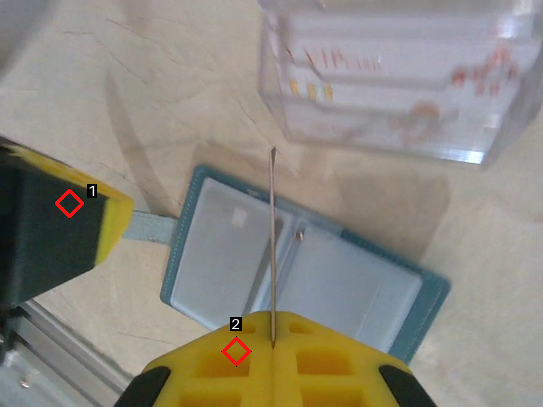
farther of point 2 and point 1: point 1
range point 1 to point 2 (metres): 0.104
